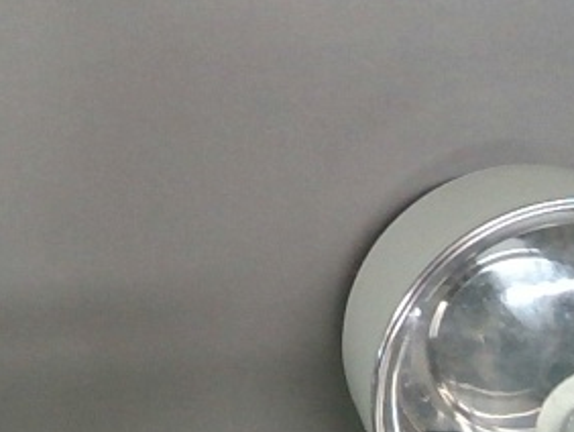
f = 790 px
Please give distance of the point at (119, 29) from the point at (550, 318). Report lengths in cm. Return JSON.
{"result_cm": 35.7}
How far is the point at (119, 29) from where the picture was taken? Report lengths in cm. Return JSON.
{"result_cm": 54.3}
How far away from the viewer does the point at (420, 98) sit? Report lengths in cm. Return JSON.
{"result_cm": 56.8}
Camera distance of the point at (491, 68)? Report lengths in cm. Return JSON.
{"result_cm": 56.7}
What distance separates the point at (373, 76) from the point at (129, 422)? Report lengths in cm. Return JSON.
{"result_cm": 31.6}
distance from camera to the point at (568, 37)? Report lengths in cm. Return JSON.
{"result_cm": 56.7}
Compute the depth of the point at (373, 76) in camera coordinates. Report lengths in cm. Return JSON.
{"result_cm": 56.3}
